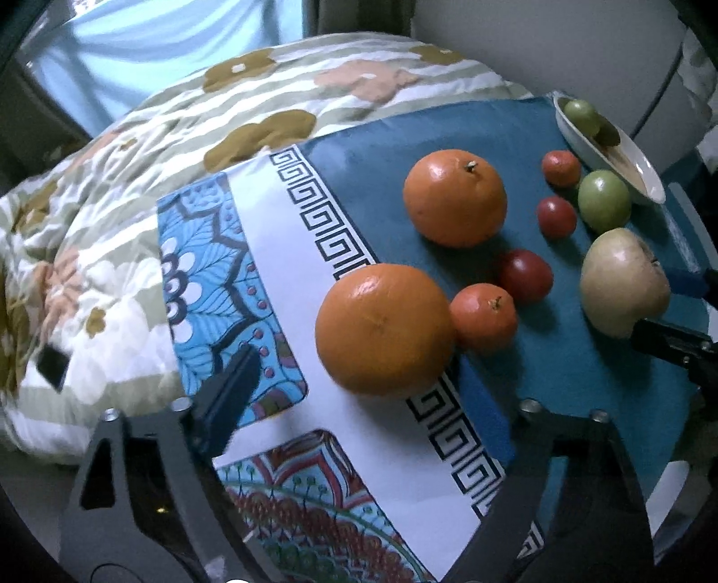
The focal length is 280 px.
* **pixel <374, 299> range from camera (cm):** 10.0
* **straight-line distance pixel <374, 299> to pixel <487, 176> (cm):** 9.2
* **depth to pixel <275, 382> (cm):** 12.6
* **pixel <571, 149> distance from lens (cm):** 22.7
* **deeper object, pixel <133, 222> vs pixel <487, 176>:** pixel <133, 222>
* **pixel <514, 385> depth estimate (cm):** 12.4
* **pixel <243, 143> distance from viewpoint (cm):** 49.6
